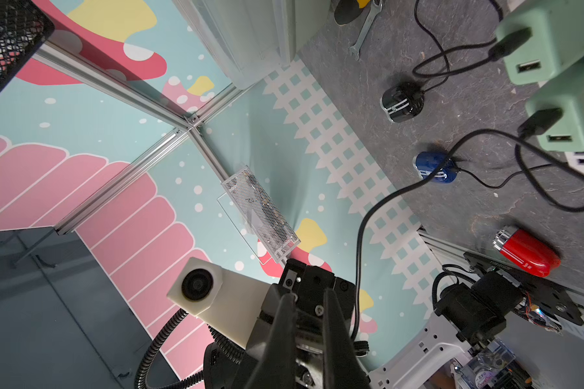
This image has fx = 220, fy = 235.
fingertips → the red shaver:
38 centimetres.
